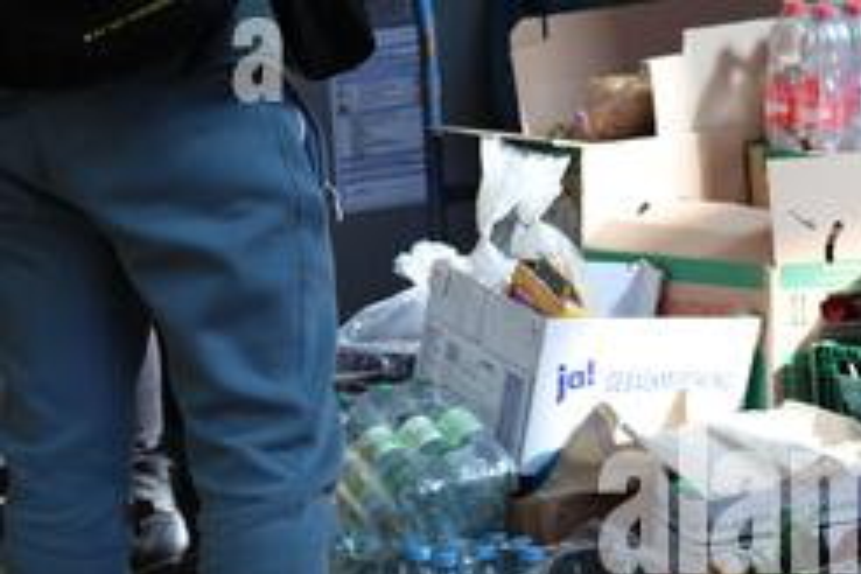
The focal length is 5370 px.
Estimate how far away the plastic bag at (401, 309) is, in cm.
890.8
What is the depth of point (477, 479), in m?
7.961
